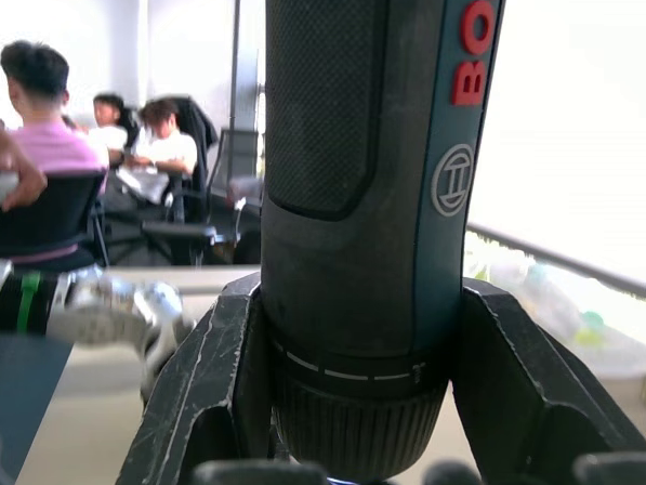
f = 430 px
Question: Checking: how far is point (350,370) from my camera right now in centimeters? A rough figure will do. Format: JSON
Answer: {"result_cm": 7}

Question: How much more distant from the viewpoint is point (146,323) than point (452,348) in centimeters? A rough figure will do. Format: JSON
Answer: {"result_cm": 30}

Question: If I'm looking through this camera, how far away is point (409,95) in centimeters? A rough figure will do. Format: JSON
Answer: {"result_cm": 6}

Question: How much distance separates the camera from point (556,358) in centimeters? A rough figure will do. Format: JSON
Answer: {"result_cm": 6}

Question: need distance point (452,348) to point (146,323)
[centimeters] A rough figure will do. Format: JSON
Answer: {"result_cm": 35}

